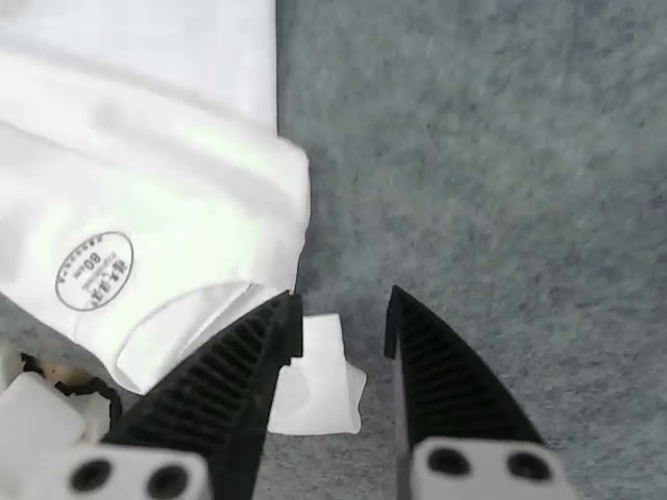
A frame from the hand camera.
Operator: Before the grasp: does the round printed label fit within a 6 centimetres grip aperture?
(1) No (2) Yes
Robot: 2
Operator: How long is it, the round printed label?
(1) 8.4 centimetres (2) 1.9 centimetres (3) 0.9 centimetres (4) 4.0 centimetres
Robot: 4
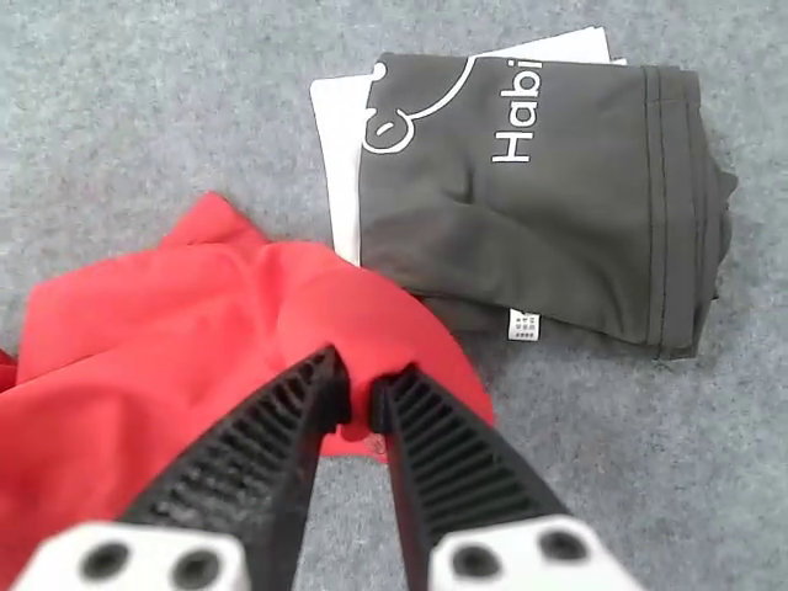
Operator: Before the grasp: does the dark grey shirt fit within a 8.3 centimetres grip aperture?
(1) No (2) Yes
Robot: 1
